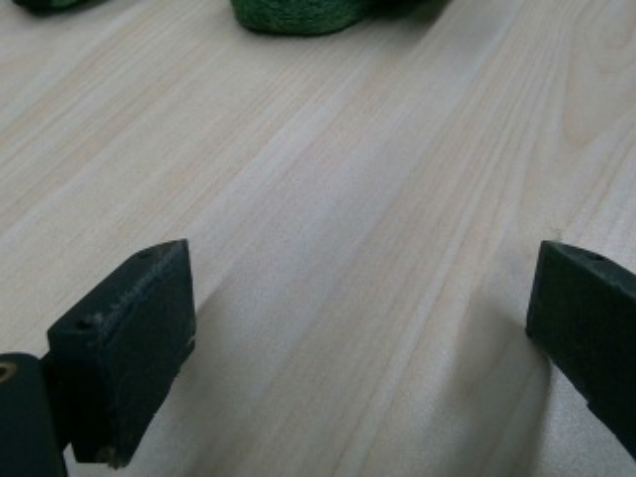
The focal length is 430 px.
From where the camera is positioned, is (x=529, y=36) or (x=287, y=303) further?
(x=529, y=36)

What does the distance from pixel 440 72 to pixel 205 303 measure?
10.6 centimetres

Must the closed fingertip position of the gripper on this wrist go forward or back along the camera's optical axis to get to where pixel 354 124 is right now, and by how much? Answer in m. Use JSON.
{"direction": "forward", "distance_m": 0.021}

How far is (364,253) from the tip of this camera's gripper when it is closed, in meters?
0.004

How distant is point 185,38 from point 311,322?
113 mm

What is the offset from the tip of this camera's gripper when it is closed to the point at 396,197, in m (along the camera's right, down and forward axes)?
(0.011, -0.019, 0.008)

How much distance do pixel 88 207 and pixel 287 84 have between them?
72 millimetres

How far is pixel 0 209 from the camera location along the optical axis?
121 mm

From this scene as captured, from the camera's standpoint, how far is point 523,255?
0.11 meters

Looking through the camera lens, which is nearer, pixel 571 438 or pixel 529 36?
pixel 571 438

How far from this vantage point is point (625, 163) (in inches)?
4.95

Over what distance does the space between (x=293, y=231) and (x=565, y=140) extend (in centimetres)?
8.8

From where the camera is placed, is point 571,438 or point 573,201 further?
point 573,201

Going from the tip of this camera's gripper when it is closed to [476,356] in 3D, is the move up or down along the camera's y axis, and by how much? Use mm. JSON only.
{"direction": "down", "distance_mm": 20}

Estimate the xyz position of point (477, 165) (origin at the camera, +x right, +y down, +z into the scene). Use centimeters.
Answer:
(4.7, -2.1, 12.6)

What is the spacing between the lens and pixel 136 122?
136 millimetres

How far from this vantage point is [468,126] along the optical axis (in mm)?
133

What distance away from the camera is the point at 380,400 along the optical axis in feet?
0.32

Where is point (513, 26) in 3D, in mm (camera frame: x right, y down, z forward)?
(71, -77, 155)

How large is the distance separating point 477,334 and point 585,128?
78 millimetres

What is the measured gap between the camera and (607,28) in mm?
154

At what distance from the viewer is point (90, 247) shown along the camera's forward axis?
4.55 inches

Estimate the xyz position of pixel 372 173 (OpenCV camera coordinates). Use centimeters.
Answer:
(1.6, -1.9, 12.5)

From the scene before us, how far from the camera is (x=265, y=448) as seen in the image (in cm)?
9.2

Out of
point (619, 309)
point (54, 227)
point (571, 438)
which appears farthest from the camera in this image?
point (54, 227)

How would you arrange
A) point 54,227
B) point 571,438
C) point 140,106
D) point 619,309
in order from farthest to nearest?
point 140,106
point 54,227
point 571,438
point 619,309
